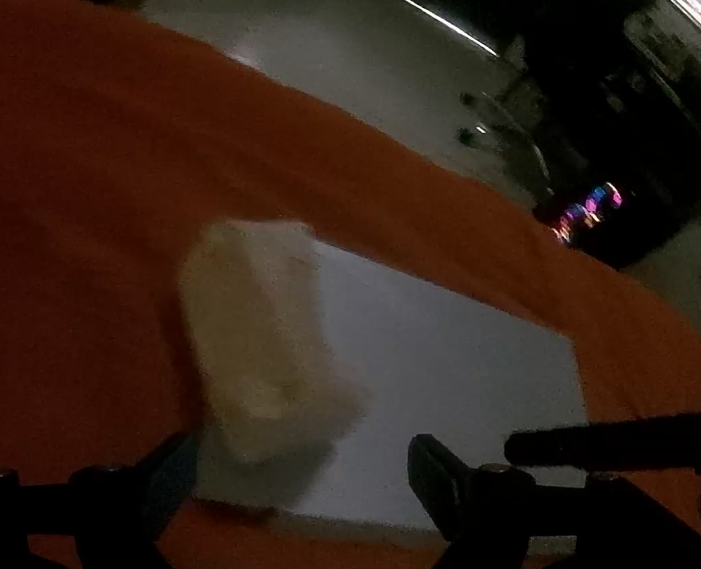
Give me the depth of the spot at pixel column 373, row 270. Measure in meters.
Roughly 0.470 meters.

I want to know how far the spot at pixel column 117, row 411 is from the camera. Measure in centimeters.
Around 28.5 centimeters.

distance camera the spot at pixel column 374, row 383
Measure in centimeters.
Close to 39.2 centimeters.

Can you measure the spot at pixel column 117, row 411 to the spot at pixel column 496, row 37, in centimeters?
Around 304.3 centimeters, point to point.

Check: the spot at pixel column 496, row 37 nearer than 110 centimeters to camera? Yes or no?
No.

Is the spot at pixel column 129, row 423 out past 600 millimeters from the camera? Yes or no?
No.

